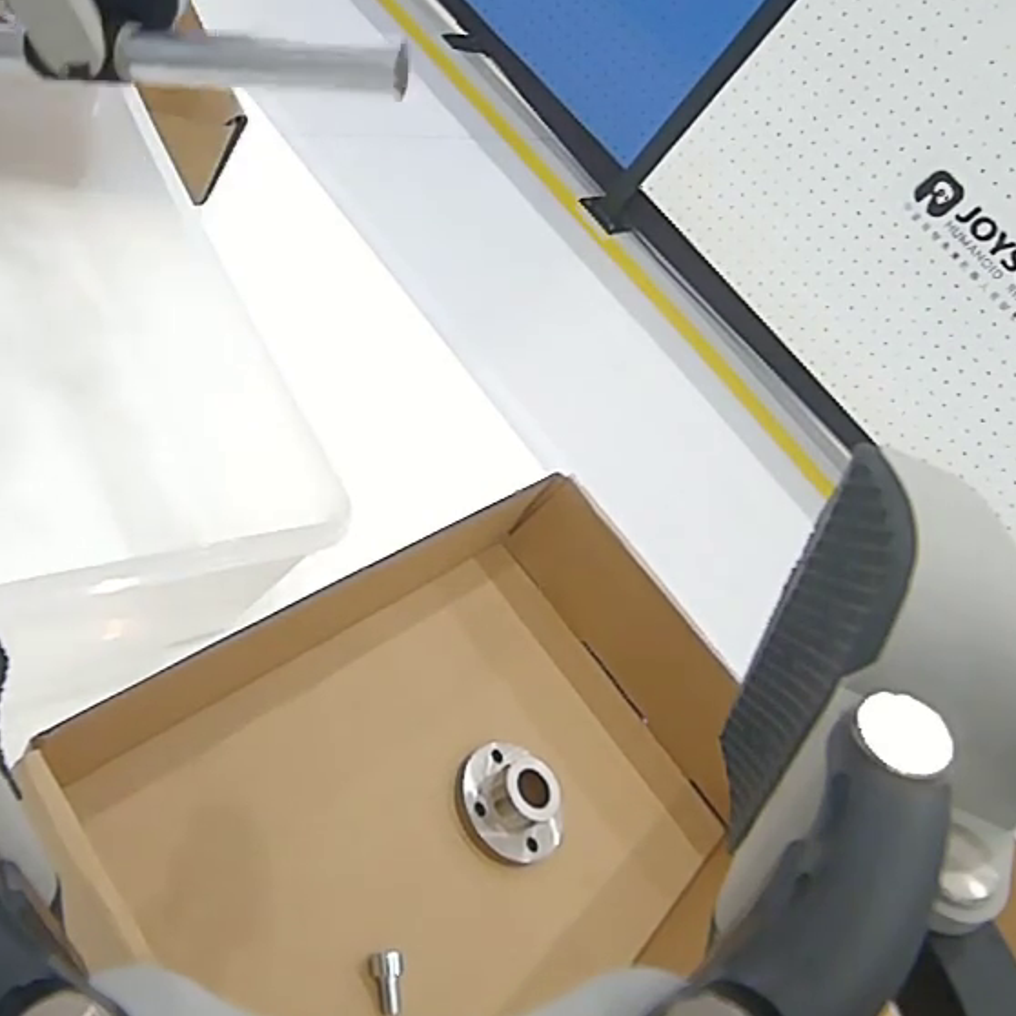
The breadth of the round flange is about 2 inches.
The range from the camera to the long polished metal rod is 10 inches.
